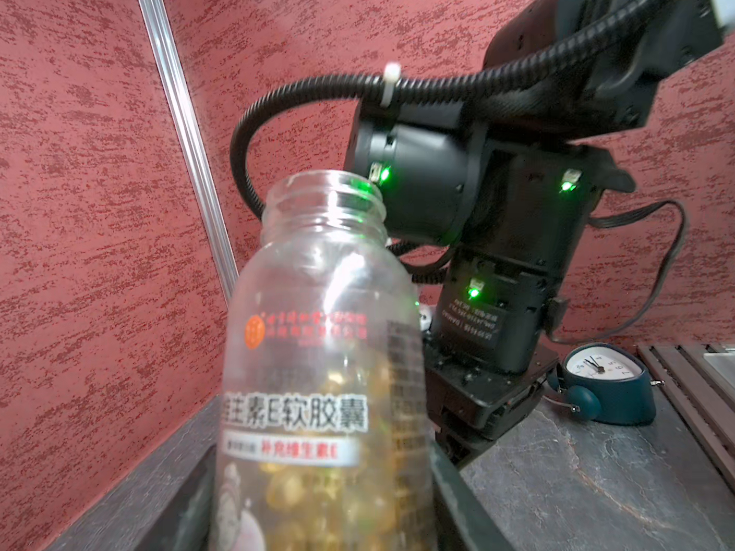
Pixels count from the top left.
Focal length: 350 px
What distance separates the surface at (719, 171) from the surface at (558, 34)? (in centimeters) 51.3
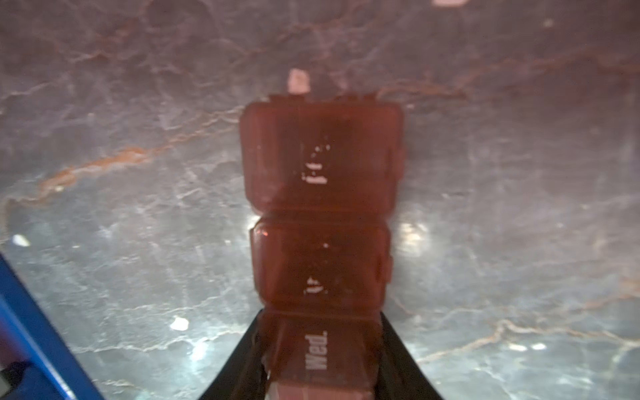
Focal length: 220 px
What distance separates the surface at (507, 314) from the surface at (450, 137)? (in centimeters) 7.3
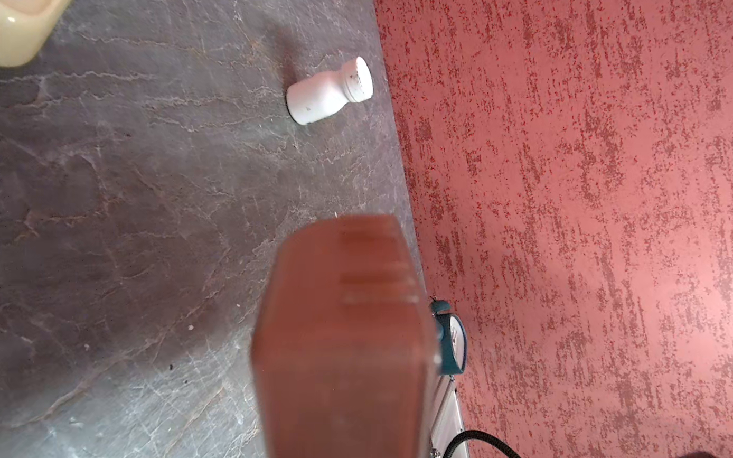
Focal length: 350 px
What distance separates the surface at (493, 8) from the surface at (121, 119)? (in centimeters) 61.0
